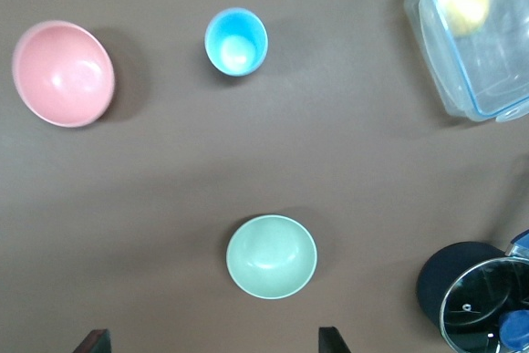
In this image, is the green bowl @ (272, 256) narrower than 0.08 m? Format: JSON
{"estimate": false}
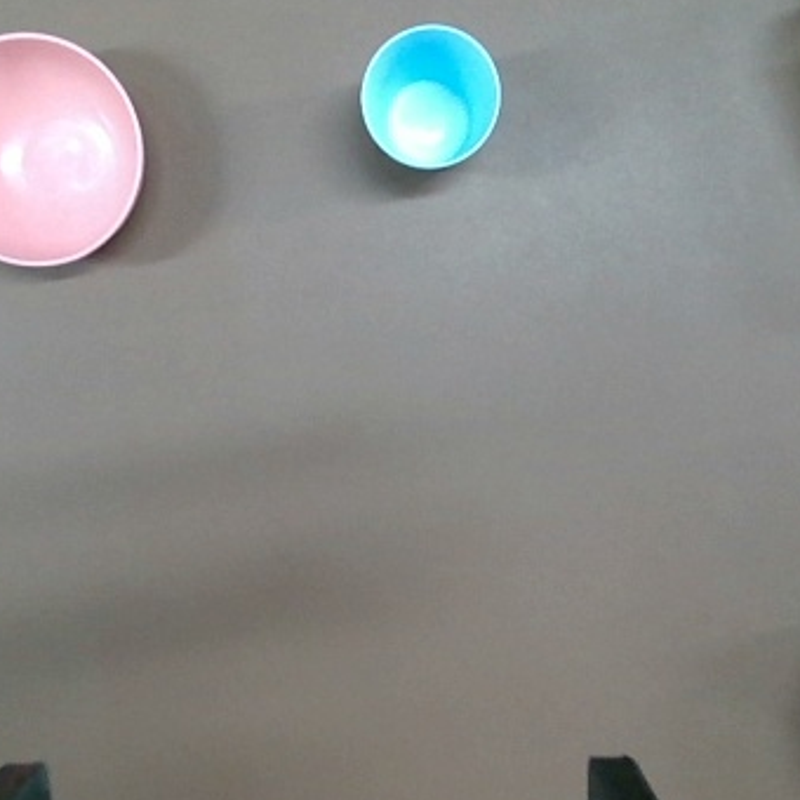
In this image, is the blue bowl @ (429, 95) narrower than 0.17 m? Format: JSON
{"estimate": true}
